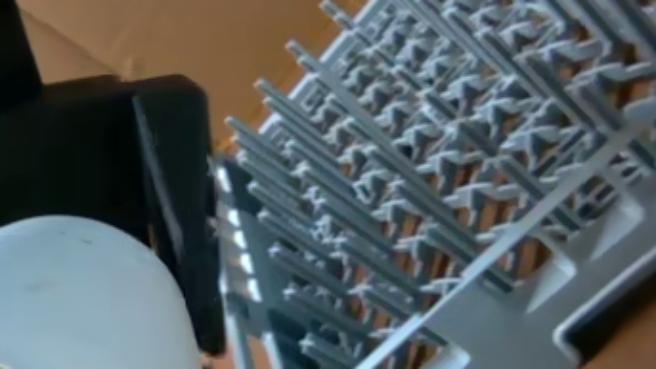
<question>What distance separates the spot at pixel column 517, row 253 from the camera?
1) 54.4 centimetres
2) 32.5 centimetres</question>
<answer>2) 32.5 centimetres</answer>
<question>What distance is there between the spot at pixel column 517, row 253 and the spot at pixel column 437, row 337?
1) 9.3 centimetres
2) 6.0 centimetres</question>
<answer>2) 6.0 centimetres</answer>
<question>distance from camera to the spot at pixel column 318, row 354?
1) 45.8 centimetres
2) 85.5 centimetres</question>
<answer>1) 45.8 centimetres</answer>
